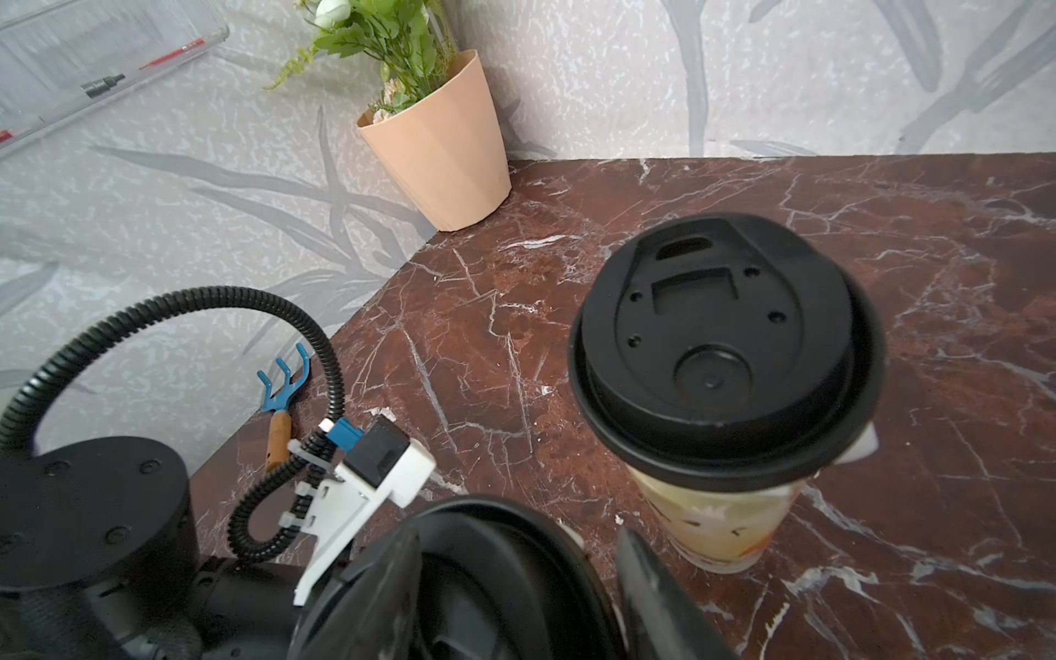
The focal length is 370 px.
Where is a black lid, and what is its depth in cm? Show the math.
Location: (727, 347)
Edges: (642, 471), (808, 244)
Size in pixels = √((808 - 642)² + (471 - 244)²) = 281 px
Actual size ≈ 7.8 cm
Depth = focal length × actual size / size in pixels = 370 × 7.8 / 281 = 10.3 cm
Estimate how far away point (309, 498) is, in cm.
20.9
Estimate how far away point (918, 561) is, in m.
0.191
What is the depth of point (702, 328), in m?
0.109
